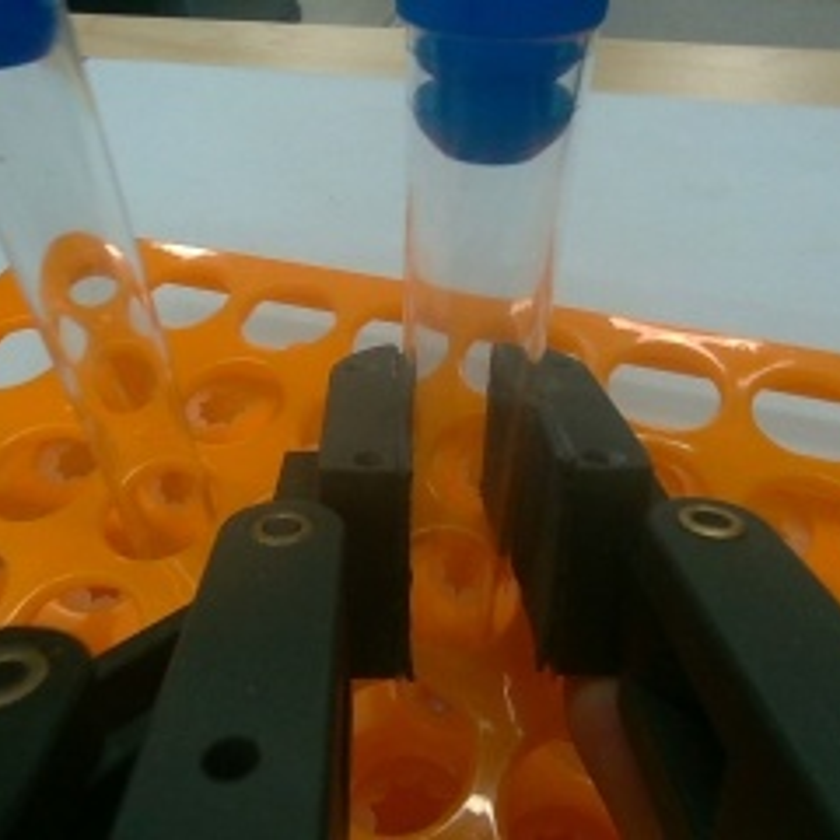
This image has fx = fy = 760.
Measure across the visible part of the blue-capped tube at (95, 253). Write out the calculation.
Physical size ≈ 1.4 cm
Opposite edges: (23, 282), (134, 238)
Size in pixels = √((134 − 23)² + (282 − 238)²) = 119 px
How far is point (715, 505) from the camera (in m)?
0.076
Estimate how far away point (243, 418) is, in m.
0.128
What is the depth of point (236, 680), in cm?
5.4
